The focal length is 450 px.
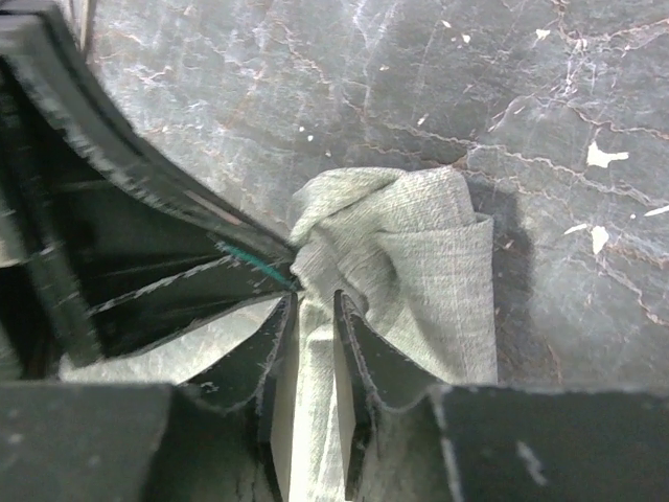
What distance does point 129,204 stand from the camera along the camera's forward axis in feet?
0.428

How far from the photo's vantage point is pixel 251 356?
0.092 m

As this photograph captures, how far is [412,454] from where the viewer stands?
0.142 ft

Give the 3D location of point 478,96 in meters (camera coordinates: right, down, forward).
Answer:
(0.051, -0.055, 0.163)

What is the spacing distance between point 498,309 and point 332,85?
11.9 cm

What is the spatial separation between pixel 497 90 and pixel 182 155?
0.184 meters

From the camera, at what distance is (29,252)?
0.349 ft

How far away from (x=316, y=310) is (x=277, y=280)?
0.021 meters

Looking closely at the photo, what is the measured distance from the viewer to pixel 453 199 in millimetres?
144

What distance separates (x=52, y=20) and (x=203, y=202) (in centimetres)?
6.2

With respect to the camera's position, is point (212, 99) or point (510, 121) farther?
point (212, 99)

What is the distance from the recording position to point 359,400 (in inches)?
2.73

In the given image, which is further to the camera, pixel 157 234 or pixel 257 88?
pixel 257 88

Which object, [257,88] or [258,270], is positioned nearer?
[258,270]

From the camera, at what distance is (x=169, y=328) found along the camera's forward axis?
0.156m

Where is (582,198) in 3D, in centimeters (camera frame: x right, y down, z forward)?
(7.7, -1.6, 14.3)

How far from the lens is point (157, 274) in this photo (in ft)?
0.481

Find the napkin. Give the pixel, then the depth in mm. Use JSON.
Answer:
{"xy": [423, 261], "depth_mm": 148}
